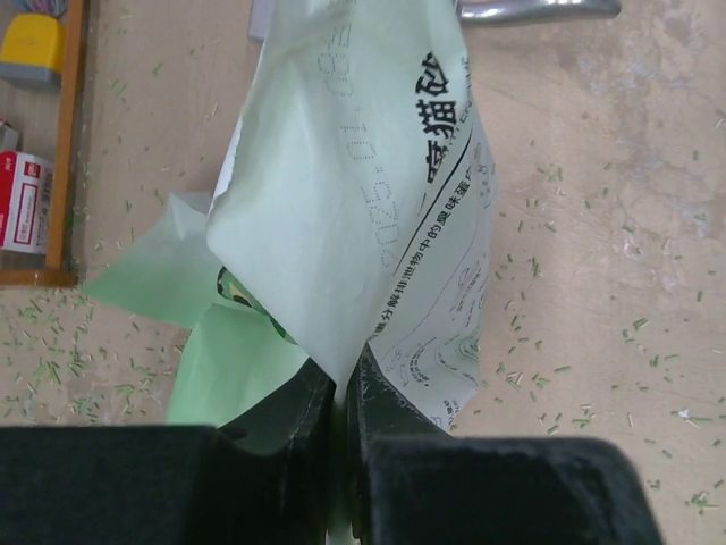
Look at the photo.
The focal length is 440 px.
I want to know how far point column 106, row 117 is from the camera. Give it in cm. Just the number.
34.2
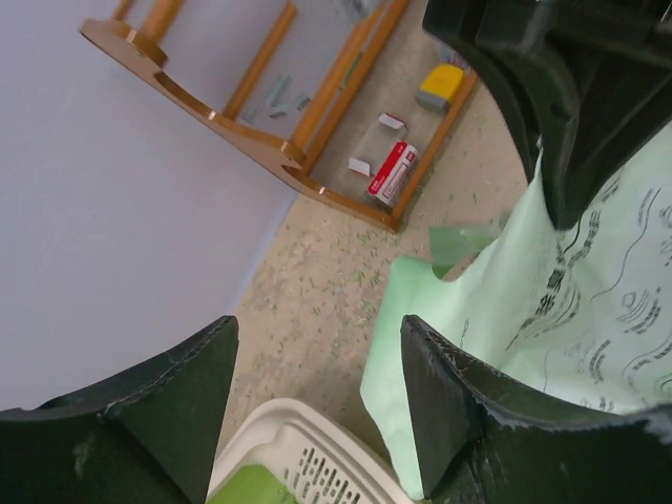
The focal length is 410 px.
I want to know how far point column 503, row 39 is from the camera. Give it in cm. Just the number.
11.6
